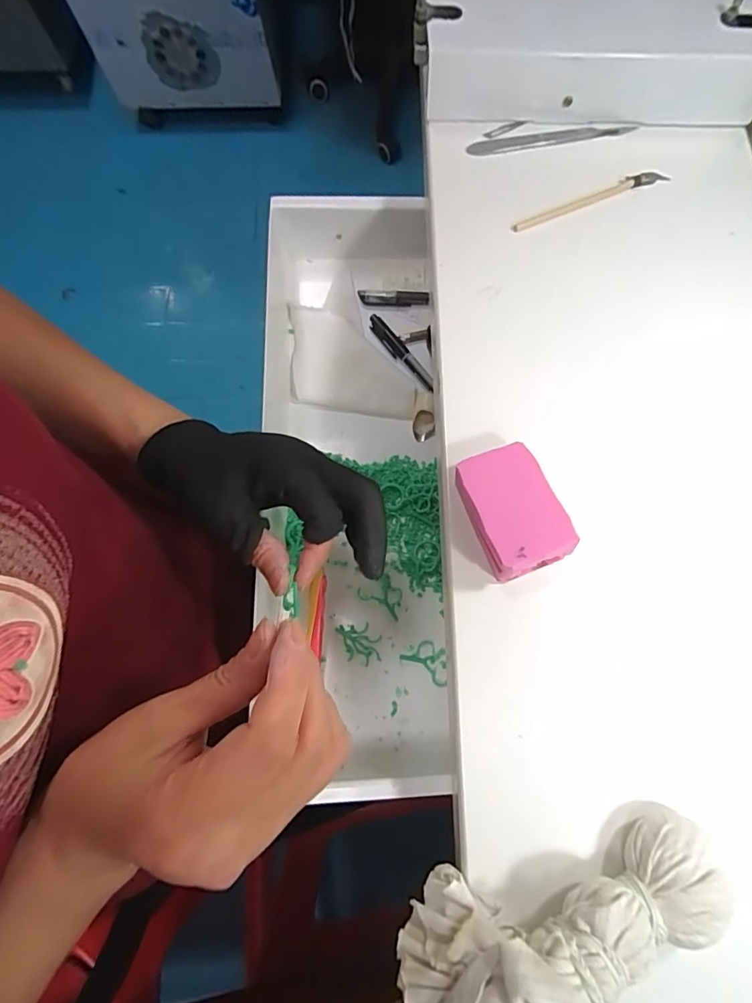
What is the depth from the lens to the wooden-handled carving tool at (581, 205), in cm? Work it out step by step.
Opposite edges: (511, 227), (663, 174)
Real size parallel to the image plane ≈ 11.7 cm
Apparent size = √((663 - 511)² + (227 - 174)²) = 161 px
Focal length ≈ 460 px
Depth = focal length · real size / apparent size = 460 · 11.7 / 161 = 33.4 cm
